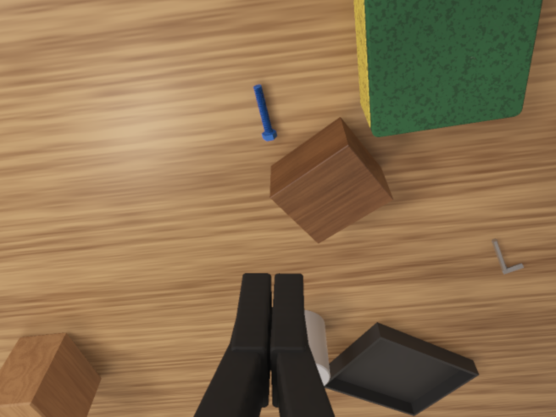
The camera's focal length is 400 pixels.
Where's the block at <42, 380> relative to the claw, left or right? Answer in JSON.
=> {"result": "left"}
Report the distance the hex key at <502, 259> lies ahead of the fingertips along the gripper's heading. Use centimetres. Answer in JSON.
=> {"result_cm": 14.0}
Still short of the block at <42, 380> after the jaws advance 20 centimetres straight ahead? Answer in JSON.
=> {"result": false}
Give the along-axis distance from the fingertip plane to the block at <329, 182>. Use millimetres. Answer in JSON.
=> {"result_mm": 98}
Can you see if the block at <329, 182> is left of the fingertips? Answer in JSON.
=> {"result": false}
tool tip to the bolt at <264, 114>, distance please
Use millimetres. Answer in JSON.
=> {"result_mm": 125}
